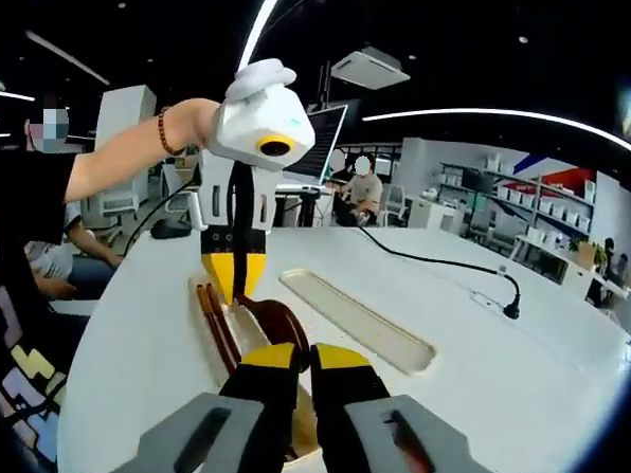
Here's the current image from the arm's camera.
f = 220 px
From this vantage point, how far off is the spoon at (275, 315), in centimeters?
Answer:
13.7 centimeters
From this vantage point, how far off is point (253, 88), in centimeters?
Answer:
12.4 centimeters
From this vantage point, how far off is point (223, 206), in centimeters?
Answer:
17.1 centimeters
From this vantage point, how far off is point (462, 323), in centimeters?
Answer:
26.0 centimeters
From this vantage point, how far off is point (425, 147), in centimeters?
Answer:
497.9 centimeters
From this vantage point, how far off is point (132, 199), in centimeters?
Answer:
190.4 centimeters
